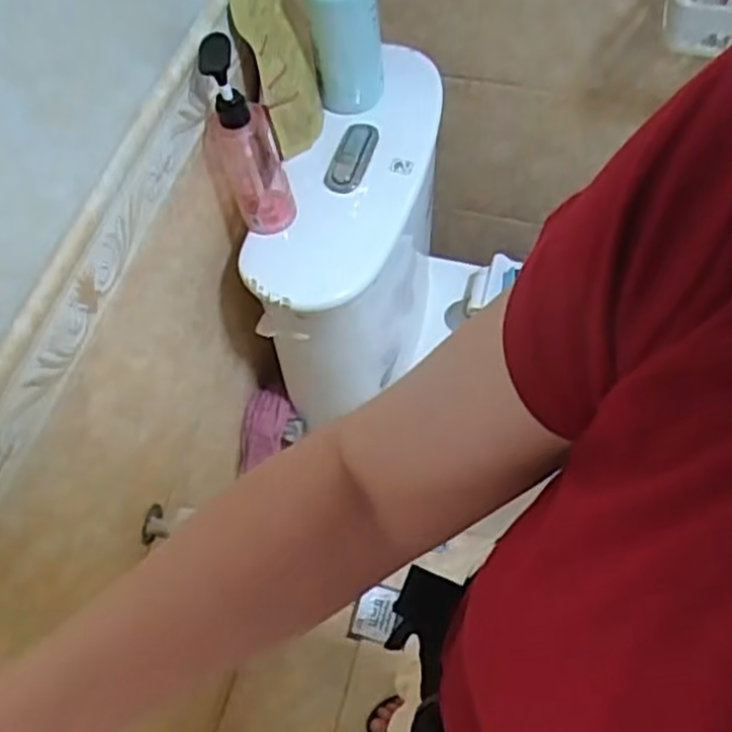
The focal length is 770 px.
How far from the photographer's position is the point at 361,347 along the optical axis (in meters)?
1.20

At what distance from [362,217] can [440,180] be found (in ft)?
2.16

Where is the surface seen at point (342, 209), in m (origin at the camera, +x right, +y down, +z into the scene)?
(-0.027, -0.176, 0.871)

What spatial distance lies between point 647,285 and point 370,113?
0.77 metres

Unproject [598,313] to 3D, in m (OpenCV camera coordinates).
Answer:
(0.071, -0.016, 0.236)

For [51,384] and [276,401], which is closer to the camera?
[51,384]

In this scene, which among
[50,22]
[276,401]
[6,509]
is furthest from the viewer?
[276,401]

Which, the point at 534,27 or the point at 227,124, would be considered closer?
the point at 227,124

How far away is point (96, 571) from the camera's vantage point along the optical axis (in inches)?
29.92

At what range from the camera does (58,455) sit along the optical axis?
24.69 inches

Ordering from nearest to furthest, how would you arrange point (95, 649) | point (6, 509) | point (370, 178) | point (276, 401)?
point (95, 649) < point (6, 509) < point (370, 178) < point (276, 401)

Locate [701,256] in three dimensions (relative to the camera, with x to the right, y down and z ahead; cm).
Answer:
(8.9, -2.9, 20.4)

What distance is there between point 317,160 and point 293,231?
0.09m

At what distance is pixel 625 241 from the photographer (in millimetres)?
224

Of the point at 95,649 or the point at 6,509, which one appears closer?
the point at 95,649

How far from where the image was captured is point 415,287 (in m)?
1.20

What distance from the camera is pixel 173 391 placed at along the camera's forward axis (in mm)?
826

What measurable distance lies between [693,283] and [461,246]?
1.48 metres

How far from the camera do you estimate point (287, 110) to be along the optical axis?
837mm

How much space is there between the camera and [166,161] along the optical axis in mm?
690

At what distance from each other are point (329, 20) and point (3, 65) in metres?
0.43

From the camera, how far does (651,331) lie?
22.0cm

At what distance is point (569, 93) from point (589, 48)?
0.08 meters
